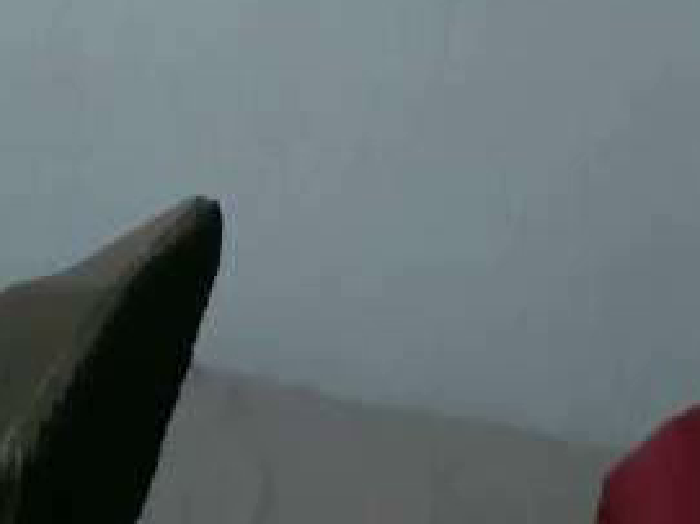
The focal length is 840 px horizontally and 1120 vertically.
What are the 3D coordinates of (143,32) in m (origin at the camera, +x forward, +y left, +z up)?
(0.749, 0.173, 0.148)

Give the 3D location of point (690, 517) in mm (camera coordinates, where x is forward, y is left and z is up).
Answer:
(405, -173, -98)

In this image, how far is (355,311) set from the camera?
0.72 meters

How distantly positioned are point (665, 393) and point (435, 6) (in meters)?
0.30

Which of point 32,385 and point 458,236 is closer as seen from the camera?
point 32,385

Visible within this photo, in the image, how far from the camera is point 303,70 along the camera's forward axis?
71.3 centimetres

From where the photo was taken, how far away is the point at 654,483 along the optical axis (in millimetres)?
418

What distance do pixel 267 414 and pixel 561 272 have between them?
9.89 inches

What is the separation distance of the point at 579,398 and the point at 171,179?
1.245 feet

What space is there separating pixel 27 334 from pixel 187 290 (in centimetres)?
2.4

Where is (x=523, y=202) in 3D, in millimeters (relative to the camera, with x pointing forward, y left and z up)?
(675, -143, 36)

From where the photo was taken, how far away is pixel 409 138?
0.69 meters

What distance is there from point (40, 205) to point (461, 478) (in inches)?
16.90

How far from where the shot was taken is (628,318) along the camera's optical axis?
66.3 cm

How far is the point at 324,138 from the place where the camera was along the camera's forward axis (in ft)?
2.34

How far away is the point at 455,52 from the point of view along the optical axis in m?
0.68

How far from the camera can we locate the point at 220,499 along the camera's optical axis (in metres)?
0.59

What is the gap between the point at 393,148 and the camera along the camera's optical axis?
27.51 inches

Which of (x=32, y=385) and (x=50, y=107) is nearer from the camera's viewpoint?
(x=32, y=385)
